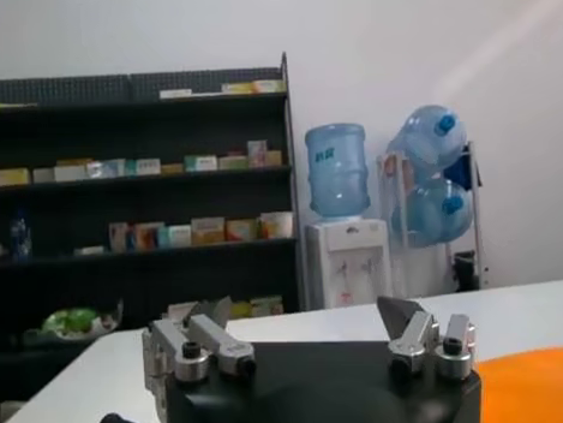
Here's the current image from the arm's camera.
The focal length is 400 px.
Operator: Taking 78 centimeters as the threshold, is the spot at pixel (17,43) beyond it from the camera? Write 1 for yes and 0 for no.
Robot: 1
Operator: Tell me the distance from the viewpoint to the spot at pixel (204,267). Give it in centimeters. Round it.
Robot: 191
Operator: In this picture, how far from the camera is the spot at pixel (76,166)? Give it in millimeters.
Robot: 1677
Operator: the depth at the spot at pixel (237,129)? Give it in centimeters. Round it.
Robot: 190
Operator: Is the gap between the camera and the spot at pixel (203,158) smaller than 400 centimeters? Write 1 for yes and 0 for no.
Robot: 1
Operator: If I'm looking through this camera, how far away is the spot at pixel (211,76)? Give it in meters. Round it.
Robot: 1.90
